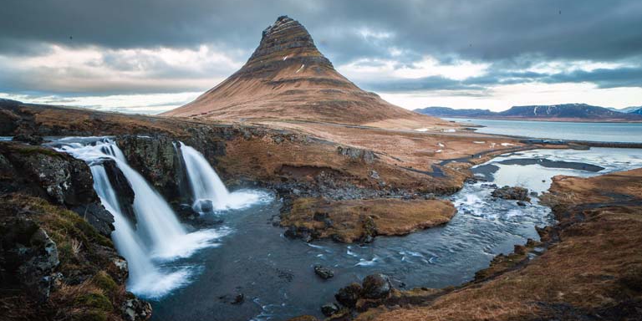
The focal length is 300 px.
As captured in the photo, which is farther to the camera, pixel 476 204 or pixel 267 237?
pixel 476 204

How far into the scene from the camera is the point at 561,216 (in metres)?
37.2

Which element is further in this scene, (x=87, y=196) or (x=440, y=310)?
(x=87, y=196)

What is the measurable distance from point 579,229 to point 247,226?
110 feet

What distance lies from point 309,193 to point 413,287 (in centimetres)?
2537

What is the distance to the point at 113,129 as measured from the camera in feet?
154

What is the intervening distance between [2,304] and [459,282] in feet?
79.3

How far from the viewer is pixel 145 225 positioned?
28340mm

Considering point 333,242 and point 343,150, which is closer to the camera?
point 333,242

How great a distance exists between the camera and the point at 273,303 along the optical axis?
19.4 m

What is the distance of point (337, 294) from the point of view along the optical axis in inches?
777

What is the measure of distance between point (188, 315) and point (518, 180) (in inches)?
2540

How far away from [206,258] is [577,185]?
59924mm

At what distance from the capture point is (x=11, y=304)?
29.8 feet

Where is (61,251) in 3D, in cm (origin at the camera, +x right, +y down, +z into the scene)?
(-1135, 397, 1317)

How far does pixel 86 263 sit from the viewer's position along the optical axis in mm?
14165

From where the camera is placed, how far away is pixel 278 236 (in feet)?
99.9

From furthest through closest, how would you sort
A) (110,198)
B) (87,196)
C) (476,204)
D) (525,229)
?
(476,204) → (525,229) → (110,198) → (87,196)

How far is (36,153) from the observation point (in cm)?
2060

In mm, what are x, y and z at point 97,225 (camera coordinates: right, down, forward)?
(-15720, 4561, 21191)

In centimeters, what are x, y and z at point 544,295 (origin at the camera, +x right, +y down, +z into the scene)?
(1138, 687, 1539)

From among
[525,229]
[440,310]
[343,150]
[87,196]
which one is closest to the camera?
[440,310]

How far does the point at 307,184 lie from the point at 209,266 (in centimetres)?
2610
